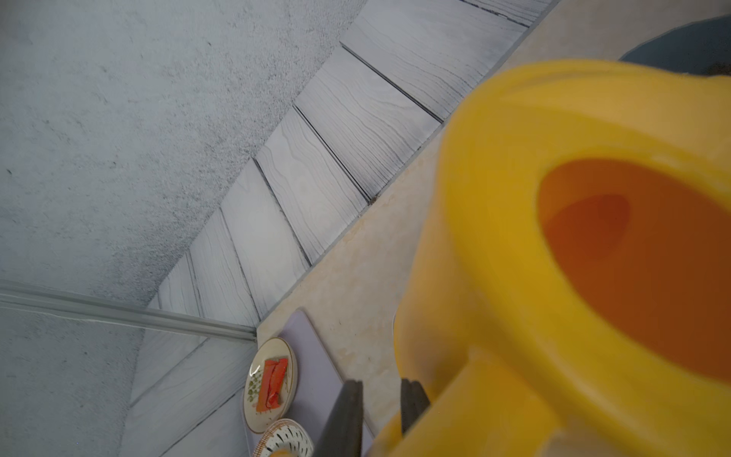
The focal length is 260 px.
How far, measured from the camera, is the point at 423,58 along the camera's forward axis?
48.1 cm

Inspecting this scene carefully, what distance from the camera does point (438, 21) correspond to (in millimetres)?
459

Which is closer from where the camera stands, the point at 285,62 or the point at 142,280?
the point at 285,62

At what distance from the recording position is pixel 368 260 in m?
0.522

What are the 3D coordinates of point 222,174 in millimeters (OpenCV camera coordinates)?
(-299, -126, 502)

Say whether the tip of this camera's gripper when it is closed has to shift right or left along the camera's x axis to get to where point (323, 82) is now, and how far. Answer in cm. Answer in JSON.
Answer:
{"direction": "left", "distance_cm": 9.1}

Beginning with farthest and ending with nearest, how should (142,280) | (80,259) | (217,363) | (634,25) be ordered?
(217,363)
(142,280)
(80,259)
(634,25)

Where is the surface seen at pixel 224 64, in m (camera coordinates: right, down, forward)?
(-0.238, -0.265, 0.406)

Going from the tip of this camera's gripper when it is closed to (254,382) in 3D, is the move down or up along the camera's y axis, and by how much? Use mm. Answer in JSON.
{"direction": "down", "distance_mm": 252}

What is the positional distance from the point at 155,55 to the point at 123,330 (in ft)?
1.754

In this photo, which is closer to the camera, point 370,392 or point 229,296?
point 370,392

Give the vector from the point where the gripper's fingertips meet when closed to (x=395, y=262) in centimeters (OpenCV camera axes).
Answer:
(4.0, -1.5, 38.6)

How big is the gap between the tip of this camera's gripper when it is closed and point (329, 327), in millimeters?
453

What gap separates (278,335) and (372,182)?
1.324 feet

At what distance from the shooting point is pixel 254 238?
0.591 metres

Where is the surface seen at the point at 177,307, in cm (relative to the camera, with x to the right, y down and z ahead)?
(-48.4, 14.9, 62.8)

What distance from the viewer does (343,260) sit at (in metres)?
0.567

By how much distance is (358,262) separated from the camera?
1.766 feet

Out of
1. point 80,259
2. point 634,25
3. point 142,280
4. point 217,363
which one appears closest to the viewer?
point 634,25

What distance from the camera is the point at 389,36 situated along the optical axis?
0.455m

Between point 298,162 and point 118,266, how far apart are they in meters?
0.421

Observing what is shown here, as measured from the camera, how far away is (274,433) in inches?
19.05

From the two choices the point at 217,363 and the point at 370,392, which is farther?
the point at 217,363

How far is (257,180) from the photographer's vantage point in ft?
1.719

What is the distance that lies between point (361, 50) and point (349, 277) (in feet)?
1.320

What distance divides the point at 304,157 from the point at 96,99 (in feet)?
0.989

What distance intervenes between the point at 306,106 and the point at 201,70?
164mm
